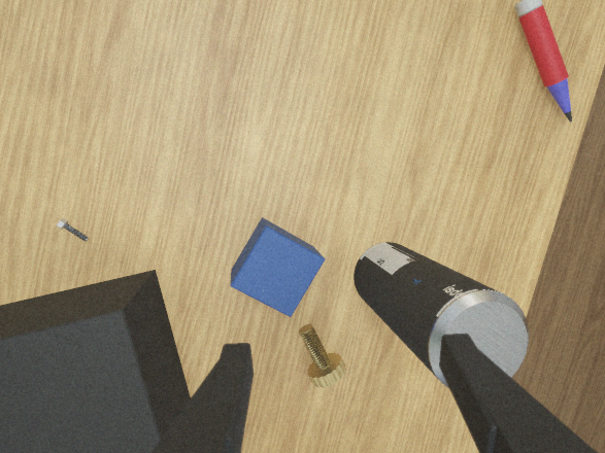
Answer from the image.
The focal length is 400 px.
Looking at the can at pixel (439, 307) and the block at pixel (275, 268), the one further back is the block.
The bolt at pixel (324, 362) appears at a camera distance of 301 mm.
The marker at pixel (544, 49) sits 297 mm from the camera.
